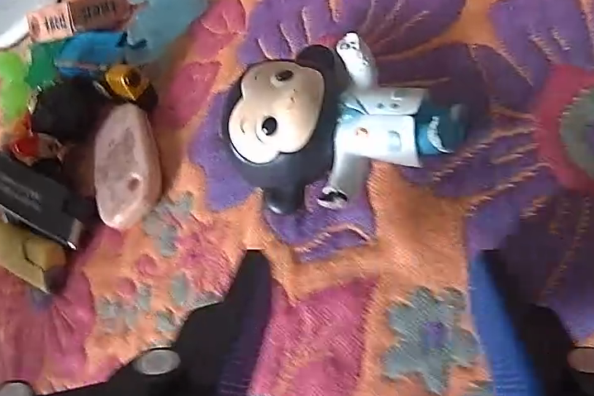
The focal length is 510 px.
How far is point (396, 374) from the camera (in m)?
0.12
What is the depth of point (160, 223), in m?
0.18
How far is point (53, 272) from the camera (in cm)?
18.3
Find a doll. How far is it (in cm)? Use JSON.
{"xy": [317, 116], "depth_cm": 13.5}
